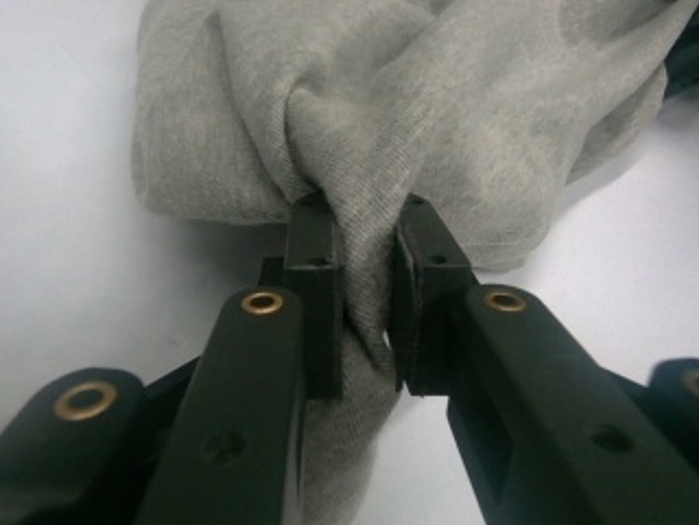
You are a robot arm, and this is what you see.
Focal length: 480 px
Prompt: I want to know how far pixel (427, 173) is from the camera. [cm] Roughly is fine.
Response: approximately 12 cm

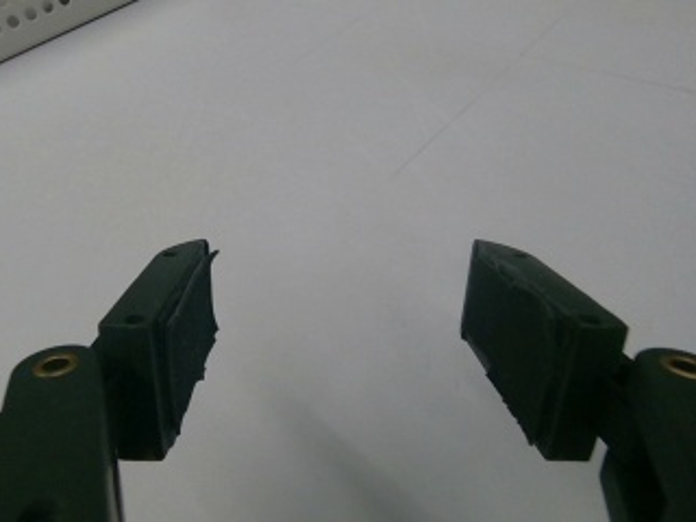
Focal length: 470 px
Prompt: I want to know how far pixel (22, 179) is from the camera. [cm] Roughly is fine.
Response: approximately 24 cm

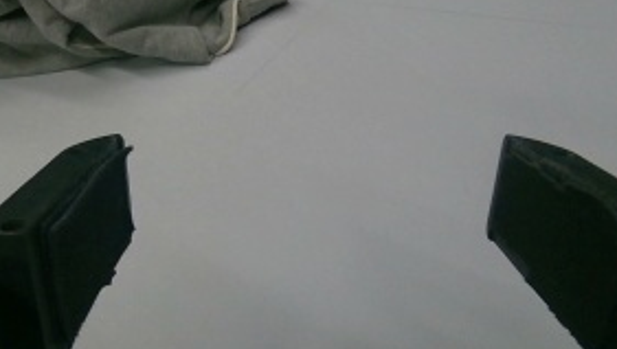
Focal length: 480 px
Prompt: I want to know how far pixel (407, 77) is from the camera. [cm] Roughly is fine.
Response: approximately 27 cm

